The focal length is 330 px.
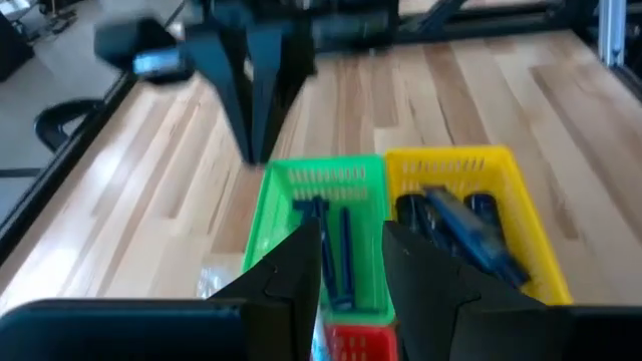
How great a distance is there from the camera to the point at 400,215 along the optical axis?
0.304 meters

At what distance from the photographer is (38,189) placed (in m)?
0.408

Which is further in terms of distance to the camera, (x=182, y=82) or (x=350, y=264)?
(x=350, y=264)

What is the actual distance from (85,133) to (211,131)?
0.639 feet

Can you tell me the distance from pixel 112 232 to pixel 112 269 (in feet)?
0.168

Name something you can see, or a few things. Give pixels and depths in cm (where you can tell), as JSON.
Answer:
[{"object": "green bin", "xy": [276, 191], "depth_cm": 32.4}, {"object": "blue razor", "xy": [326, 248]}]

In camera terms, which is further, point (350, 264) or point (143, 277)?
point (143, 277)

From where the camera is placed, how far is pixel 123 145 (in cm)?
47.2

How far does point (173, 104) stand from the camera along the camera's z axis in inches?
20.73

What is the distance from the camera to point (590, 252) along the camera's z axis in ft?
0.922

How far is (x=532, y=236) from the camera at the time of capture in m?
0.248

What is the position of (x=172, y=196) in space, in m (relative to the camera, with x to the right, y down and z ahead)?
(-0.184, 0.015, 0.394)

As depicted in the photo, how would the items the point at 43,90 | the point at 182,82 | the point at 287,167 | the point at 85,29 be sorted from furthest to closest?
the point at 85,29, the point at 43,90, the point at 287,167, the point at 182,82

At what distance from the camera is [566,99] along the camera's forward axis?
1.349ft

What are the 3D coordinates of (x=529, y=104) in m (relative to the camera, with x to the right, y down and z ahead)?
(0.265, -0.101, 0.415)

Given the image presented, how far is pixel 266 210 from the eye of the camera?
29.9 cm

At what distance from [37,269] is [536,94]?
2.071ft

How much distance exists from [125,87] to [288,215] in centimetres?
43.6
